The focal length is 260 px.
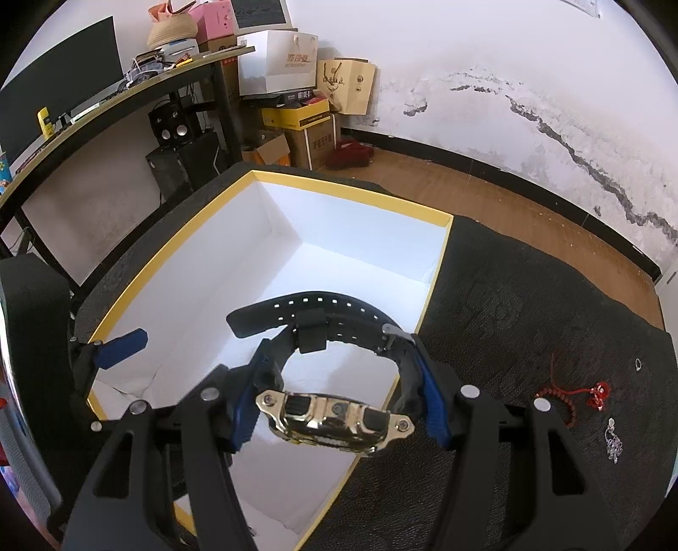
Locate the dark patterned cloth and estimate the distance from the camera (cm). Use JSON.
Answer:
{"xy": [530, 305], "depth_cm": 27.3}

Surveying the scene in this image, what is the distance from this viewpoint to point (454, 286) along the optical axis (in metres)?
0.300

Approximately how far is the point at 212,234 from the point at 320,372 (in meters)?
0.195

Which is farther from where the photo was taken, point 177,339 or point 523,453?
point 177,339

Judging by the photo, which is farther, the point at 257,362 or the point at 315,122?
the point at 315,122

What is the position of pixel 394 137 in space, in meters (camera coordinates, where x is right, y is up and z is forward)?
(0.332, 0.864, 1.410)

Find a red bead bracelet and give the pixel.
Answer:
(568, 396)

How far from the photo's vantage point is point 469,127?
1.118m

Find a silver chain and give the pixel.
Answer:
(613, 441)

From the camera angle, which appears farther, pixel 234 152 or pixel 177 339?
pixel 234 152

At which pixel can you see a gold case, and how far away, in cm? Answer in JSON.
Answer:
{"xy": [335, 418], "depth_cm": 6.9}

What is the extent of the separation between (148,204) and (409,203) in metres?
1.369

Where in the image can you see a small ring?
(638, 363)

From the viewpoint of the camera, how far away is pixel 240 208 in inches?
11.71

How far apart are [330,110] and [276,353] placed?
1442 mm

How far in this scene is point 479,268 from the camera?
1.033 ft

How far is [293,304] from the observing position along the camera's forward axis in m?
0.116

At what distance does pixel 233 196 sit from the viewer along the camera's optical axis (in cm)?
28.0

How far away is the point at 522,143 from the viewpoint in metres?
0.994

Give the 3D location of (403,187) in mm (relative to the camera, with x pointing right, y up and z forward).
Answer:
(318, 455, 1233)

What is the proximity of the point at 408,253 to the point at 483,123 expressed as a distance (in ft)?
4.313

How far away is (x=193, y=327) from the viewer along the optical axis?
0.911 ft
